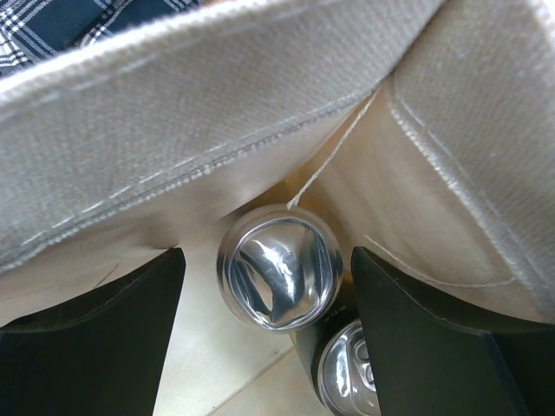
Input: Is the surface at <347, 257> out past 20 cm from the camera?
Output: nope
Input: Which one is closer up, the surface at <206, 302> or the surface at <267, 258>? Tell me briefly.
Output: The surface at <267, 258>, by the look of it.
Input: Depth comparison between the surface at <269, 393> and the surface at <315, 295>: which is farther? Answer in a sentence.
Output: The surface at <269, 393>, it's more distant.
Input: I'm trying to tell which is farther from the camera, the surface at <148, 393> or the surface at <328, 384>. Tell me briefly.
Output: Farther: the surface at <328, 384>
